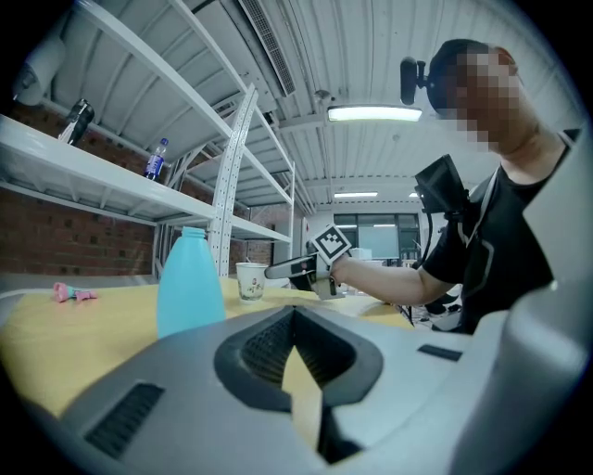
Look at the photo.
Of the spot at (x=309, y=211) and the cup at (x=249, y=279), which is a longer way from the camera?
spot at (x=309, y=211)
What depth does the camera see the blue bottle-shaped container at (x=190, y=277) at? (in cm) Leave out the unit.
11.5
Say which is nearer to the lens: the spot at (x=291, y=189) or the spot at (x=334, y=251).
spot at (x=334, y=251)
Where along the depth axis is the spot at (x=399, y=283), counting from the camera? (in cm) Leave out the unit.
25.7
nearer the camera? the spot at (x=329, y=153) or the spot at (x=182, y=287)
spot at (x=182, y=287)
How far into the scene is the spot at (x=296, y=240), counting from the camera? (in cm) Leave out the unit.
233.5
